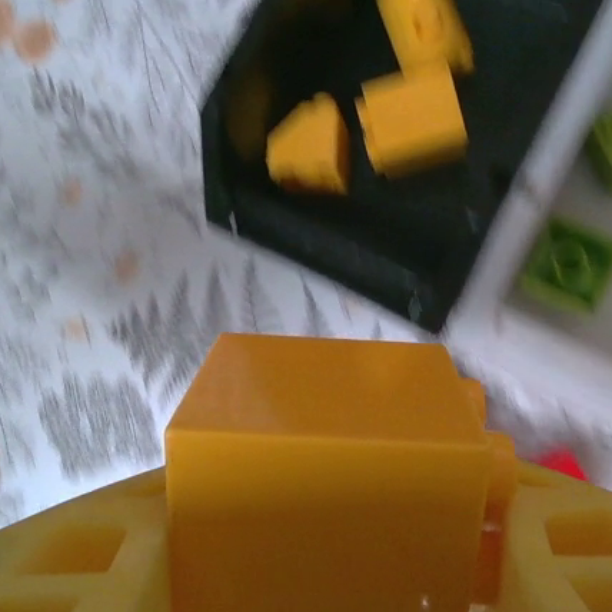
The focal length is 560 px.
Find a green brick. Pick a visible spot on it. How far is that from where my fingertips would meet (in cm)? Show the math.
Where the fingertips would meet: at (331, 486), depth: about 9.3 cm
Green brick: at (569, 268), depth: about 22.7 cm
Ahead = object depth - fingertip depth = 22.7 - 9.3 = 13.4 cm
Right of the fingertips: about 9.9 cm
Down from the fingertips: about -3.8 cm
Straight-line distance = sqrt(ahead^2 + right^2 + down^2) = sqrt(13.4^2 + 9.9^2 + (-3.8)^2) = 17.1 cm
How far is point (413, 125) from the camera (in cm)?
23.9
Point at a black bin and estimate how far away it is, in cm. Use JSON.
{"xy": [372, 246], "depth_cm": 22.7}
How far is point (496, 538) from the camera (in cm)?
7.1
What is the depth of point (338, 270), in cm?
23.6
